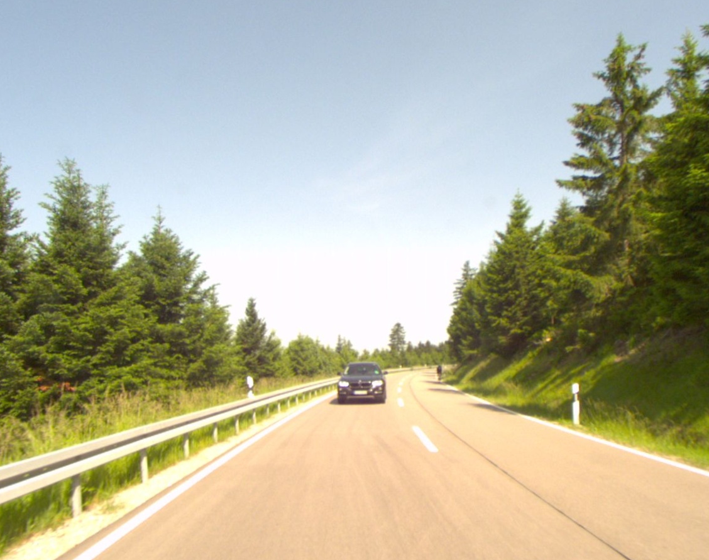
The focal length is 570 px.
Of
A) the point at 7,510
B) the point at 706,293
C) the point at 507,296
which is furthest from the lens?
the point at 507,296

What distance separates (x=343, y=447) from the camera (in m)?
11.3

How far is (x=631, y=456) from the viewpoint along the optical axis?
993 cm

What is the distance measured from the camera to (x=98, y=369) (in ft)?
69.9

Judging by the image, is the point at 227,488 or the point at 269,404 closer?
the point at 227,488

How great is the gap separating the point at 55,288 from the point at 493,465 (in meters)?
16.9

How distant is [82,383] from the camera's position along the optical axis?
68.0 ft

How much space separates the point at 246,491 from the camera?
7.35 metres

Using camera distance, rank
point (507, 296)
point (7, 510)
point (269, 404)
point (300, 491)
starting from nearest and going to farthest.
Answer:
point (7, 510) < point (300, 491) < point (269, 404) < point (507, 296)

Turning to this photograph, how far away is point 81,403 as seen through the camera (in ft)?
63.9

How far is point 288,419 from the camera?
1725cm

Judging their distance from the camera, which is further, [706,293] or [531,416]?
[531,416]

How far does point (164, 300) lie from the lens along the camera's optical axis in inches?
992

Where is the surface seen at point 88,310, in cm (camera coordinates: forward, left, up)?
(2159, 1018, -123)

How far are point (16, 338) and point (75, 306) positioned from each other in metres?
2.36

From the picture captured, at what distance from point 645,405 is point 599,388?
3.86 metres

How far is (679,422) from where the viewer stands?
13033 millimetres

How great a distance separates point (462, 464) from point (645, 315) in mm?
15377

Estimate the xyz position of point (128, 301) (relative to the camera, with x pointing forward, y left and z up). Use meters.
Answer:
(21.53, 8.60, -0.88)

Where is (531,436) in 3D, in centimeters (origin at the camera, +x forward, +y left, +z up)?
(1277, -401, -358)

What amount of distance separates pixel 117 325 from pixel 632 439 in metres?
18.1

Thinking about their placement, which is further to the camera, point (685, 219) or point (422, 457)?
point (685, 219)

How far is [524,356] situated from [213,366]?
2156cm
